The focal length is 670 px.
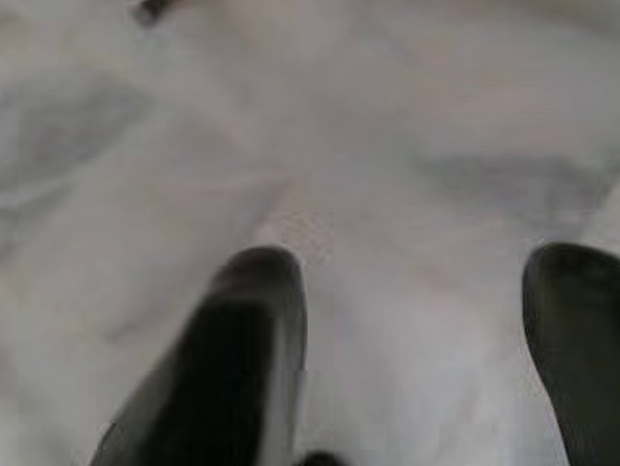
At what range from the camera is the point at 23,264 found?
0.721 metres

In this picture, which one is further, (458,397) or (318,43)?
(318,43)

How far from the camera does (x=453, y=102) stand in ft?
2.456

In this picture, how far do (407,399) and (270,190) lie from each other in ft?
0.854

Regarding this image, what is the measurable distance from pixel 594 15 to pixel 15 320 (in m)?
0.735

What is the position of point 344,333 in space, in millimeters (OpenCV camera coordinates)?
(35, 100, 657)

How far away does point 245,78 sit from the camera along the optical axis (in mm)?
774

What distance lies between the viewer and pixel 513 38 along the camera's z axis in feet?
2.533

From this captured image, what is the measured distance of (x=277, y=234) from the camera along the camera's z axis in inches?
27.46

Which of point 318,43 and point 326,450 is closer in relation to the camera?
point 326,450

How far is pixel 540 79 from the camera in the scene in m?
0.751

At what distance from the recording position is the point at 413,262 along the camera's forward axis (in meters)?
0.668

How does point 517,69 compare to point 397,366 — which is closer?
point 397,366

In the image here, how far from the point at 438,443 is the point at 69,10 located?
2.152 feet

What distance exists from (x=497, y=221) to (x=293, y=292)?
61.6cm

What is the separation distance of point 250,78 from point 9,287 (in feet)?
1.146

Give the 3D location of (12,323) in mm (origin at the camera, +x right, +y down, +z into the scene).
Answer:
(-309, 94, 702)

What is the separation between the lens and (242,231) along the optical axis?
0.704 metres

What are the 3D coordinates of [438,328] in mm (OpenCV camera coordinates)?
(126, 94, 646)

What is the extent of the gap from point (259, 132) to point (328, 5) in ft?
0.599

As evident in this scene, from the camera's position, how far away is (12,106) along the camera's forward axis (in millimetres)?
797
